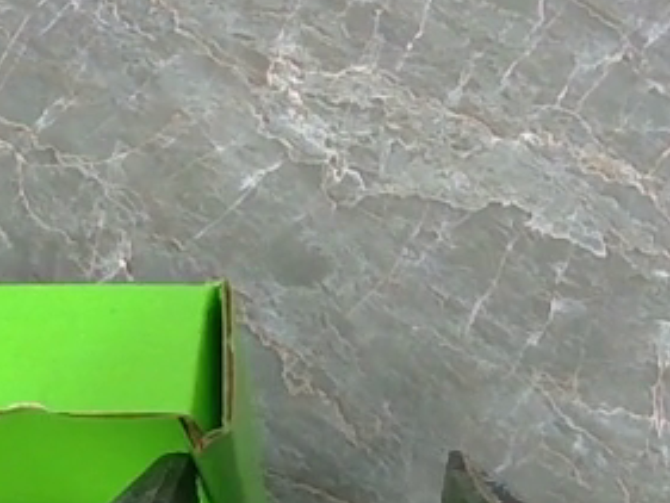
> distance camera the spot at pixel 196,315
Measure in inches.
I'd estimate 5.2 inches.
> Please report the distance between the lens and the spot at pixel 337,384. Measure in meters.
About 0.210 meters from the camera.
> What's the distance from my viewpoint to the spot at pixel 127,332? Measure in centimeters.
Looks like 13.0 centimeters.
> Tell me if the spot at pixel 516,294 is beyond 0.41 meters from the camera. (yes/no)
no
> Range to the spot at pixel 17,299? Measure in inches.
5.3 inches from the camera.
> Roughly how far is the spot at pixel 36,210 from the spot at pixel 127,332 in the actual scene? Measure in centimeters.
The distance is about 10.9 centimeters.
